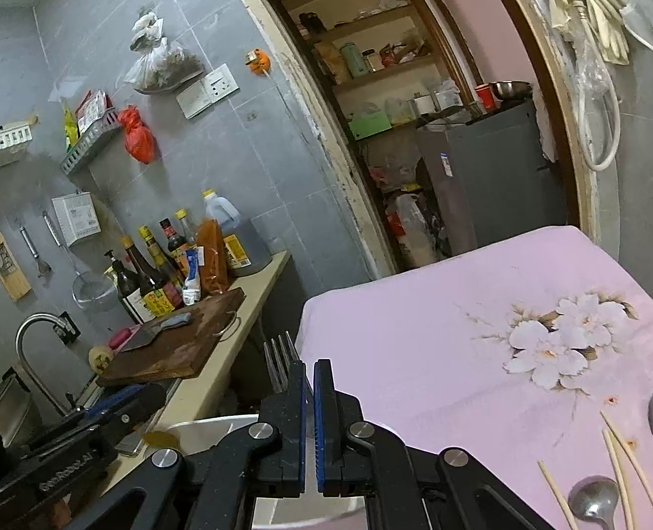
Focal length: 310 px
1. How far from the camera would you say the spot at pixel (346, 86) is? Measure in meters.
1.803 meters
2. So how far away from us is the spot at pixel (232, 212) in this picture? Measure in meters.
0.757 meters
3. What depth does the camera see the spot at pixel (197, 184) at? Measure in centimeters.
80.4 centimeters
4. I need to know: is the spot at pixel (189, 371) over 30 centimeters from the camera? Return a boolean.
True
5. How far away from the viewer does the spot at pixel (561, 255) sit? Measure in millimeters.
353 millimeters
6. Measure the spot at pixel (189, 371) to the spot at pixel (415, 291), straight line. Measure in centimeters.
38.4 centimeters
